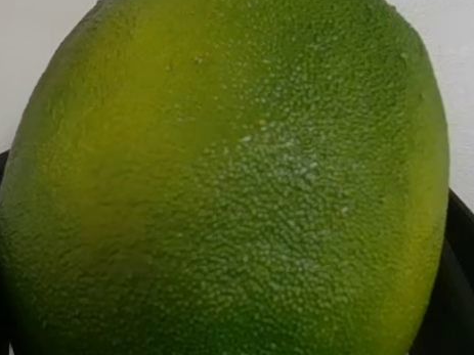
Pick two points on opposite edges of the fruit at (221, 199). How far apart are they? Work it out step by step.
Actual size: about 6.3 cm
Edges: (16, 138), (436, 264)
Size in the image = sqrt((436 - 16)^2 + (264 - 138)^2) = 438 px
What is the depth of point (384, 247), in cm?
8.3
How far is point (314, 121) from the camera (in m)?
0.081
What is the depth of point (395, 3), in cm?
15.8
